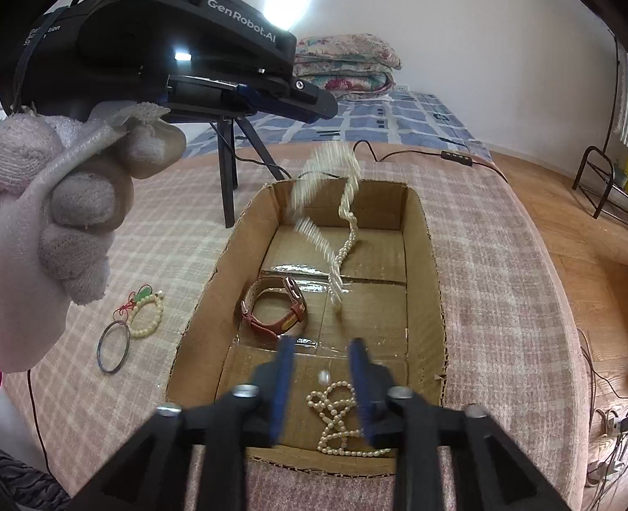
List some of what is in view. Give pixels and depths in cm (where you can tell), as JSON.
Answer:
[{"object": "cardboard box", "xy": [423, 252], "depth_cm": 20.3}, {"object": "small pearl necklace", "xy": [337, 418]}, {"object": "long pearl string", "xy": [344, 231]}, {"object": "watch", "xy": [274, 306], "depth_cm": 24.1}]

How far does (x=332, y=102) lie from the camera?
0.14m

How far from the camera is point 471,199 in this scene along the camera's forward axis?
34.5 cm

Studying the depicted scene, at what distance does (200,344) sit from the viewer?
0.17 metres

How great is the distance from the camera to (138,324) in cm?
24.6

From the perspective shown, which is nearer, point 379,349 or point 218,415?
point 218,415

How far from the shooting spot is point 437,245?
281 millimetres

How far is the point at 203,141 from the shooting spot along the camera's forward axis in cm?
78.6

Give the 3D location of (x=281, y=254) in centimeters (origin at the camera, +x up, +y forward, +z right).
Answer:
(0.1, 28.4, -3.6)

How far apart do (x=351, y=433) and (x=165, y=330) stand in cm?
21.4

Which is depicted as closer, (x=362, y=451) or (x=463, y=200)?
(x=362, y=451)

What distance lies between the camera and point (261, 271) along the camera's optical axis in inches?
10.58

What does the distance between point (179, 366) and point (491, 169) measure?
606mm

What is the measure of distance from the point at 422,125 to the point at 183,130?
853 mm

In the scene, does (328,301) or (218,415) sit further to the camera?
(328,301)

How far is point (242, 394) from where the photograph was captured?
73 millimetres

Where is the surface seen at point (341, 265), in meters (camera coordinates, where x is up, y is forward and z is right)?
(-0.010, 0.263, 0.029)

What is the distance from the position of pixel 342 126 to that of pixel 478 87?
1.16 meters
